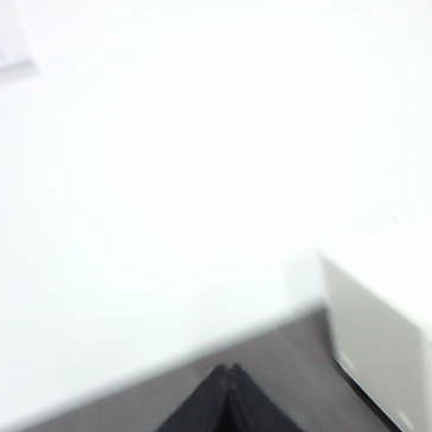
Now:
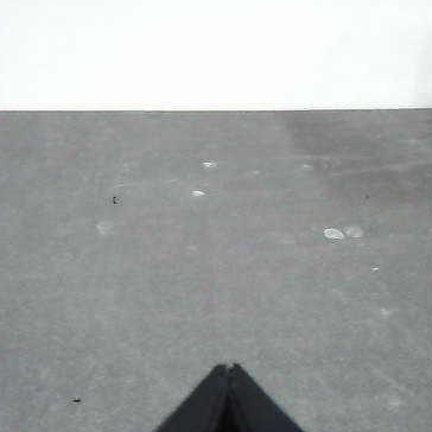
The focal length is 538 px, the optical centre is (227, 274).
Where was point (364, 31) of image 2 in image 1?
[239, 285]
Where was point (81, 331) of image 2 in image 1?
out of view
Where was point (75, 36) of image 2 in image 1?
[12, 375]
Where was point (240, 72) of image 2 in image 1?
[154, 347]
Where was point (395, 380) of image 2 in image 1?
out of view
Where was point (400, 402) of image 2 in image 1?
out of view
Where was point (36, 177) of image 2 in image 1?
out of view
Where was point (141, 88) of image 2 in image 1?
[78, 388]
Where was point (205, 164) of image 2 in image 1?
out of view
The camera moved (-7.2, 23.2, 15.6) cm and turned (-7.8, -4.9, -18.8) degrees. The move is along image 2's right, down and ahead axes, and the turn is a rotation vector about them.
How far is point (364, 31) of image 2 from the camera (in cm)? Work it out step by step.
Same point in image 1: (239, 285)
Lens distortion: small
Corrected for the turn = (239, 285) rotated by (7.8, 4.9, 18.8) degrees = (292, 224)
Disparity in y = 224 - 31 = 193 px
Pixels from centre = 224 - 274 = -50 px
Depth = (focal length · move down - pixels from centre · move ahead) / disparity = (538 · 23.2 - (-50) · 15.6) / 193 = (12481.6 - (-780)) / 193 = 13261.6 / 193 = 68.7 cm
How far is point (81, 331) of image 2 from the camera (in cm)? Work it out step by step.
Same point in image 1: out of view, so can't triangulate
Depth by eye ≈ 33.0 cm
